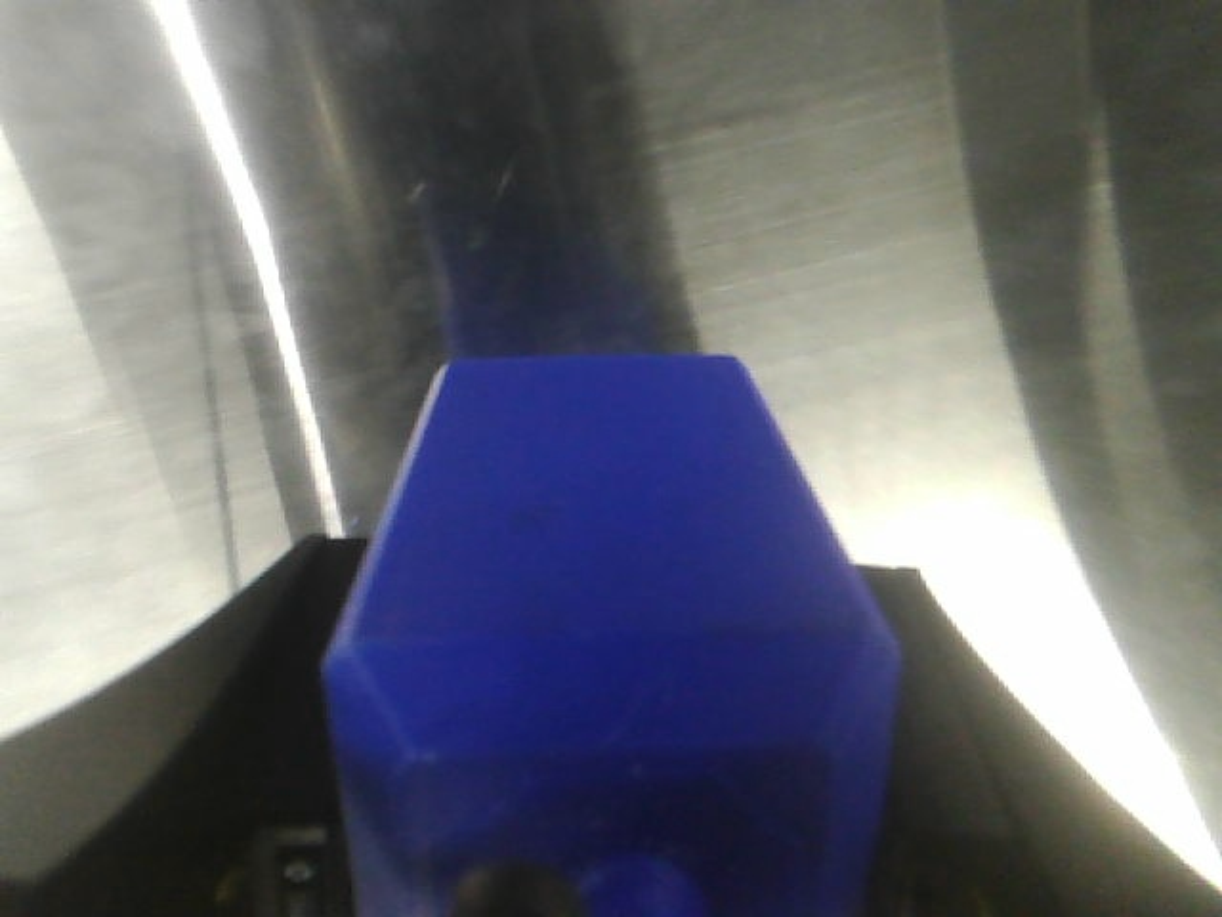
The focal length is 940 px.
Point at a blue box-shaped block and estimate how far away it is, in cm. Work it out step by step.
Pixel: (613, 660)
Edges: (335, 637), (892, 637)
Size in pixels = 892 - 335 = 557 px
True size ≈ 4.4 cm
Distance from the camera = focal length × true size / size in pixels = 940 × 4.4 / 557 = 7.4 cm
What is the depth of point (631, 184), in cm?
19.9
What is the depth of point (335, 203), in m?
0.20
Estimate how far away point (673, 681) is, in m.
0.07
